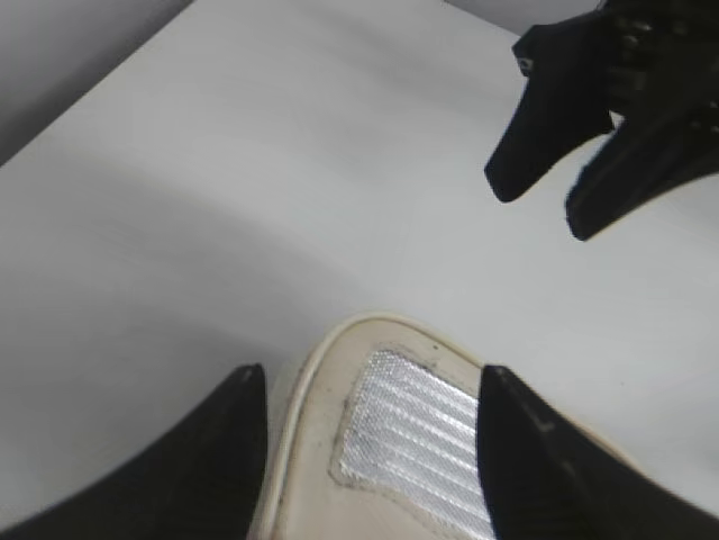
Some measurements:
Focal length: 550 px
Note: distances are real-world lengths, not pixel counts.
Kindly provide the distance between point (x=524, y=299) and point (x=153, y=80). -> 0.346 metres
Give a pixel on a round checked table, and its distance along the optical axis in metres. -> I can't spot any round checked table.
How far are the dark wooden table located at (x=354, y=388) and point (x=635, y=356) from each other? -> I can't find the dark wooden table in this picture.
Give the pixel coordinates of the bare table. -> (x=226, y=203)
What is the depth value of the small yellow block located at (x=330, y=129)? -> I can't see the small yellow block here.
